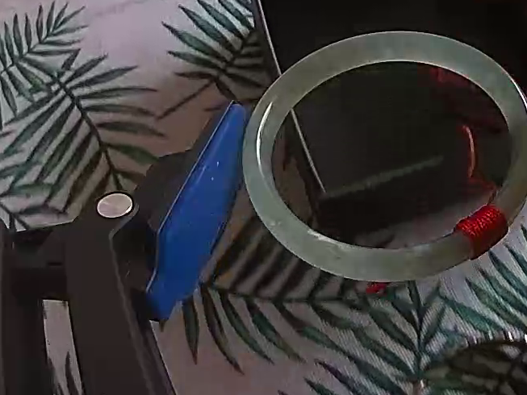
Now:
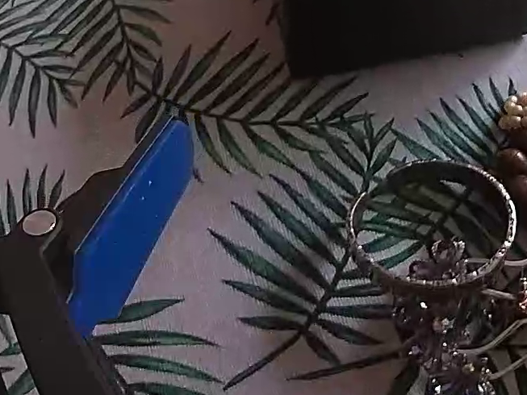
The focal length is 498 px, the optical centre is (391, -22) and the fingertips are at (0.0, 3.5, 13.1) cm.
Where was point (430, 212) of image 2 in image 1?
[486, 380]
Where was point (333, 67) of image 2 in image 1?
[367, 224]
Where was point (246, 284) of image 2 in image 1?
out of view
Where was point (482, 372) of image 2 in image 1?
out of view
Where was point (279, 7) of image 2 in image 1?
[296, 148]
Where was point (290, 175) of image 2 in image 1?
[336, 358]
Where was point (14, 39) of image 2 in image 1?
out of view
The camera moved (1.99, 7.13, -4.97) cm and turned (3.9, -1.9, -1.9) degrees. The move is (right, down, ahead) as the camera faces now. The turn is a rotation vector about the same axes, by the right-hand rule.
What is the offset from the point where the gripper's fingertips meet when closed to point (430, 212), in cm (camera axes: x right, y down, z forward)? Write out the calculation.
Match in image 1: (486, 380)
Lens distortion: too large to triangulate
Depth by eye: about 17.8 cm
Right of the camera: about 1.6 cm
Down from the camera: about 9.1 cm
Offset = (right, down, depth) - fingertips = (1.6, 9.1, 17.8) - (0.0, 3.5, 13.1) = (1.6, 5.6, 4.7) cm
Between the fingers? no
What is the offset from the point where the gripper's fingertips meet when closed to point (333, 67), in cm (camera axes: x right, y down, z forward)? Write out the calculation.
Match in image 1: (367, 224)
Lens distortion: too large to triangulate
Depth by eye: about 22.1 cm
Right of the camera = (x - centre x) * depth / focal length = (333 - 391) * 22.1 / 498 = -2.6 cm
Down from the camera = (y - centre y) * depth / focal length = (67 - (-22)) * 22.1 / 498 = 3.9 cm
Offset = (right, down, depth) - fingertips = (-2.6, 3.9, 22.1) - (0.0, 3.5, 13.1) = (-2.6, 0.4, 9.0) cm
Between the fingers? no
